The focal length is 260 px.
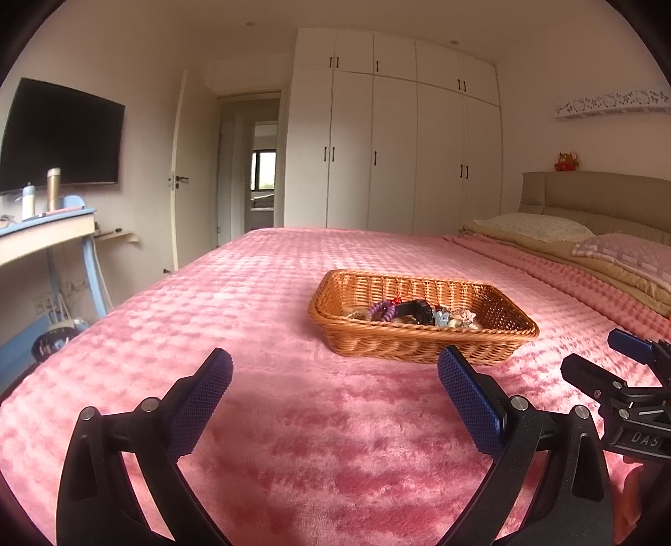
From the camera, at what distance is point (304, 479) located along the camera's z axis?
138 mm

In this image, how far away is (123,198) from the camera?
1.26 m

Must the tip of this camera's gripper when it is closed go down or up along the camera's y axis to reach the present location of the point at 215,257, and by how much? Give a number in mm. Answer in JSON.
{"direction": "up", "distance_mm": 97}

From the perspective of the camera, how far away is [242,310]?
0.39 metres

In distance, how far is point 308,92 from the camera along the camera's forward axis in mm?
1773

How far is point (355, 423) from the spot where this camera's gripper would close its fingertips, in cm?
11.2

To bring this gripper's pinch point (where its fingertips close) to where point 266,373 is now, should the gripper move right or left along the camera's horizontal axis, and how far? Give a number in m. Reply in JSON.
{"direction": "left", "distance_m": 0.073}

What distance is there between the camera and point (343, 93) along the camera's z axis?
1.79m

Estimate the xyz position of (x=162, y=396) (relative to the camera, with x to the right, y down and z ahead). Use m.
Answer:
(-0.167, 0.114, 0.188)

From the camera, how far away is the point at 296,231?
4.401ft

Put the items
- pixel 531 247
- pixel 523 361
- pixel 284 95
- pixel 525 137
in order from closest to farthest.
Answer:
1. pixel 523 361
2. pixel 531 247
3. pixel 525 137
4. pixel 284 95

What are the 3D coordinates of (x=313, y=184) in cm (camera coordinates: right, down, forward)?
(-18.3, -76.7, 202.1)

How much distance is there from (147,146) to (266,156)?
2766 mm

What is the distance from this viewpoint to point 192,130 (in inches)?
72.99

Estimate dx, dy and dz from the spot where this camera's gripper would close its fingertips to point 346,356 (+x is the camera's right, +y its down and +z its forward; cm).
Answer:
(1.3, 5.7, 16.4)

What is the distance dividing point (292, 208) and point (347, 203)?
0.46 meters

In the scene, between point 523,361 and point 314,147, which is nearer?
point 523,361

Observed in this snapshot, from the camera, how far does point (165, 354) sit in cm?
25.2

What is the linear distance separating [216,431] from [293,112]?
88.76 inches

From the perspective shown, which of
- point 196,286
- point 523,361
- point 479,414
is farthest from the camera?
point 196,286

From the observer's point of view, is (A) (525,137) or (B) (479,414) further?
(A) (525,137)

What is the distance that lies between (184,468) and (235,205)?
3952 mm

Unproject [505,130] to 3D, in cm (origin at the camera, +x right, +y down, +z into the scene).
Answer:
(169.7, -146.4, 183.9)

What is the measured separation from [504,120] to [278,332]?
2835mm

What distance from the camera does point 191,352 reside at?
0.27 metres

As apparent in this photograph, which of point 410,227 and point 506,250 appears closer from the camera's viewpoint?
point 506,250

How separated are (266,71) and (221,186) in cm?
197.8
